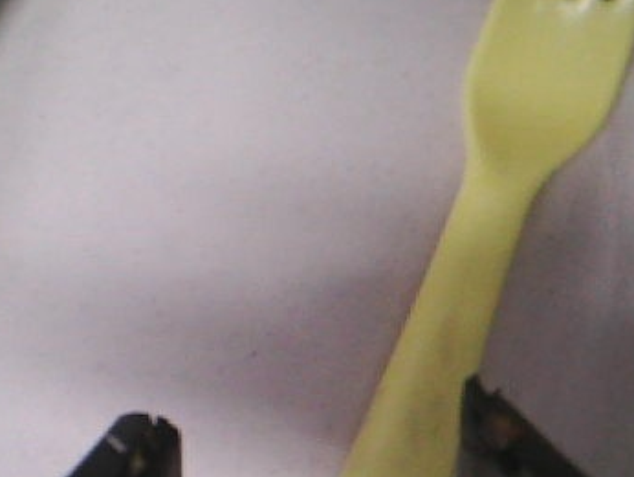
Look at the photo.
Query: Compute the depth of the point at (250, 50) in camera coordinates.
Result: Around 169 millimetres
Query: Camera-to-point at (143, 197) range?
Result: Around 172 millimetres
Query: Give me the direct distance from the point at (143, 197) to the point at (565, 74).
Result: Around 80 millimetres
